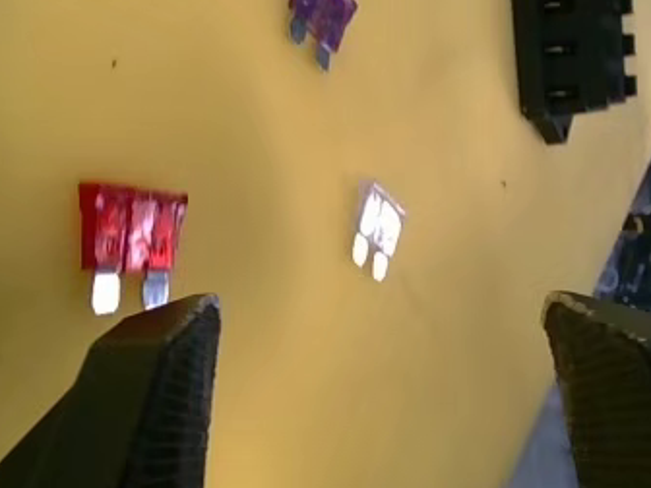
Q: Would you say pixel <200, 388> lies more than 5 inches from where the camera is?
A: no
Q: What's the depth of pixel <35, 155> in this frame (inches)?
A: 4.3 inches
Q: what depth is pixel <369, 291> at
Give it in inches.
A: 7.3 inches
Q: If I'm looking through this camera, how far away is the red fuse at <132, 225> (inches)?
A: 4.7 inches
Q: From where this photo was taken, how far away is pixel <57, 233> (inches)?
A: 4.4 inches
